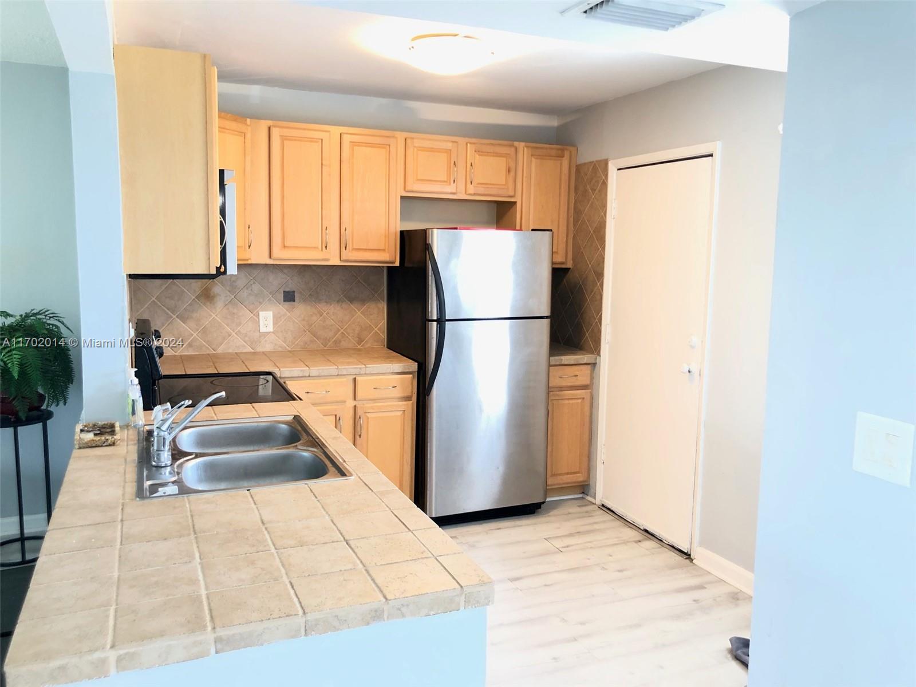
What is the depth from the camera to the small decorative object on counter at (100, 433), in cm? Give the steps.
Edge pixels: (75, 436), (119, 433)
True size across the view: about 13.6 cm
Size in pixels = sqrt((119 - 75)^2 + (436 - 433)^2) = 44 px
Focal length: about 710 px
Distance = focal length * true size / size in pixels = 710 * 13.6 / 44 = 219.5 cm
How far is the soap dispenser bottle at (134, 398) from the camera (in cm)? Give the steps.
Edge pixels: (132, 368), (138, 428)
True size across the view: about 19.9 cm
Size in pixels = sqrt((138 - 132)^2 + (428 - 368)^2) = 60 px
Distance = focal length * true size / size in pixels = 710 * 19.9 / 60 = 235.5 cm
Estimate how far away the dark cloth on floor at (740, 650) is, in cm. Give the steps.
Edge pixels: (745, 637), (745, 667)
True size across the view: about 11.5 cm
Size in pixels = 667 - 637 = 30 px
Distance = focal length * true size / size in pixels = 710 * 11.5 / 30 = 272.2 cm
